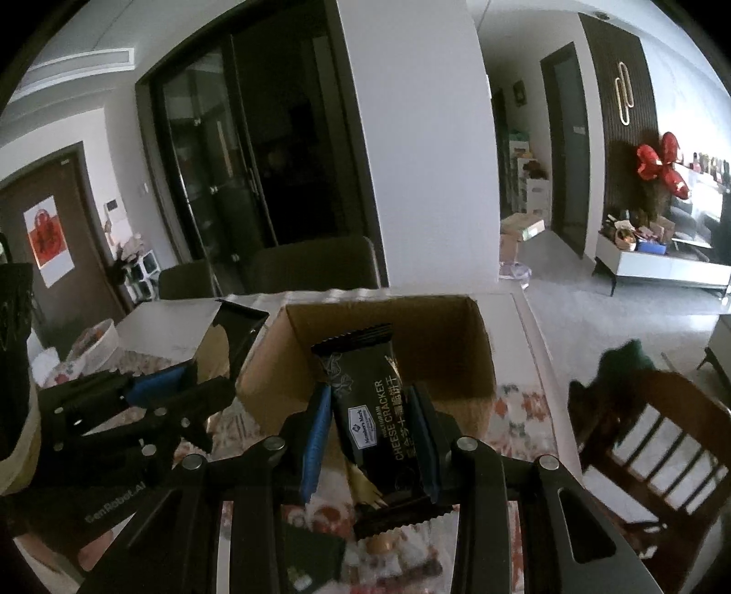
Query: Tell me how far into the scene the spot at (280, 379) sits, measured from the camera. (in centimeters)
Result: Somewhere near 32.3 cm.
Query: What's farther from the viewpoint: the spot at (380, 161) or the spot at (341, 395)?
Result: The spot at (380, 161) lies farther out.
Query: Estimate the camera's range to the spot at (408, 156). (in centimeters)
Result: Maybe 113.4 cm.
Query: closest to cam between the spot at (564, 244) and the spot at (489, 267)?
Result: the spot at (489, 267)
